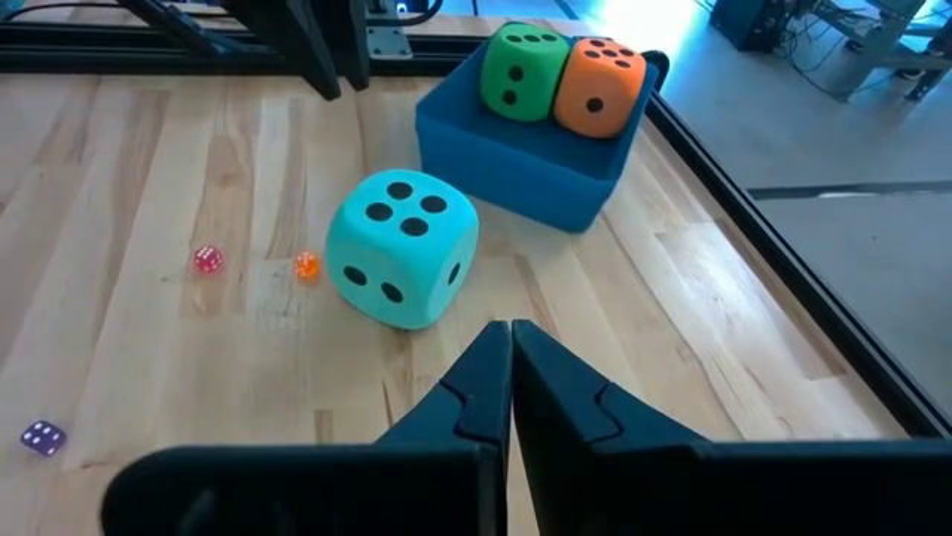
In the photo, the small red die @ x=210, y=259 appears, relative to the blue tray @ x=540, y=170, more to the left.
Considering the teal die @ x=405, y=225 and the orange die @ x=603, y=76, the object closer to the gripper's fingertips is the teal die.
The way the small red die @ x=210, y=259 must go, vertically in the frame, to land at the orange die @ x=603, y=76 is up.
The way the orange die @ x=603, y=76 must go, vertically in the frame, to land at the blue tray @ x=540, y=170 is down.
